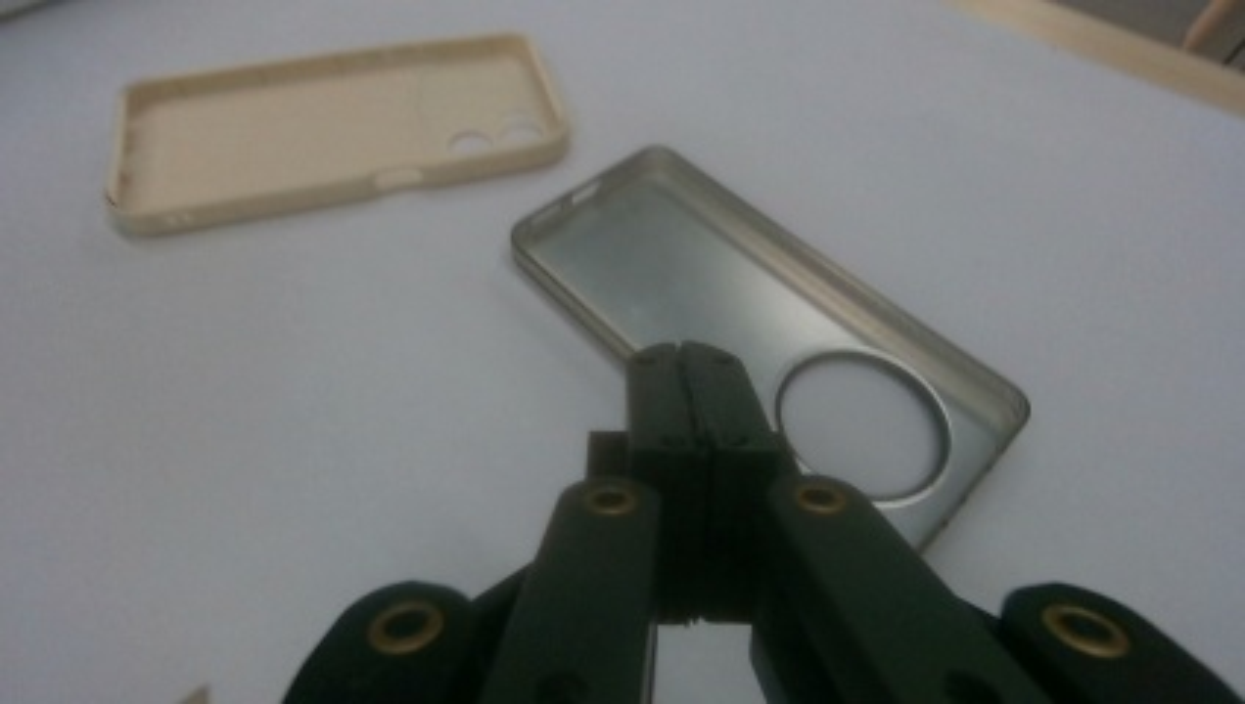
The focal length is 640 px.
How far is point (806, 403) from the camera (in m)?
0.200
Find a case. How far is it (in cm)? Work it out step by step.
Location: (309, 133)
Opposite edges: (117, 162), (552, 95)
Size in the image = sqrt((552 - 117)**2 + (162 - 95)**2) = 440 px
Physical size ~ 16.9 cm
Depth = focal length * physical size / size in the image = 640 * 16.9 / 440 = 24.6 cm
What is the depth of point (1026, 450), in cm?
19.4
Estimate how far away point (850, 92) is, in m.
0.293
